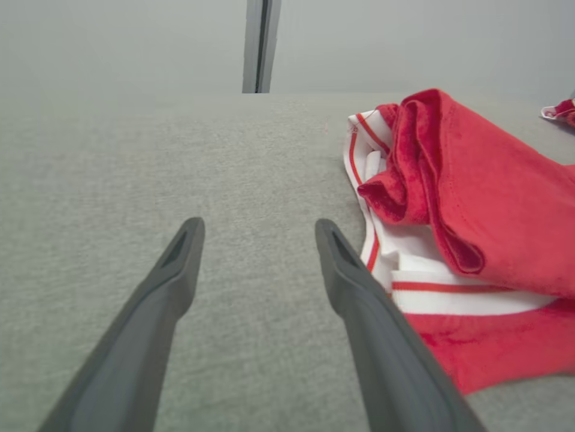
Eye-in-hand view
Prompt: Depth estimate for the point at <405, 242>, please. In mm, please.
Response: 169 millimeters.

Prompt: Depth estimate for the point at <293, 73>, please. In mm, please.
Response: 654 millimeters.

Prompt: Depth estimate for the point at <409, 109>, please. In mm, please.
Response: 185 millimeters.

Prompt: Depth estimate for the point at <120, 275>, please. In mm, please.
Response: 135 millimeters.

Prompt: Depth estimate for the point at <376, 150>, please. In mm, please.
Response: 205 millimeters.

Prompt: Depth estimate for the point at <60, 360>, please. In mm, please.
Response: 107 millimeters.

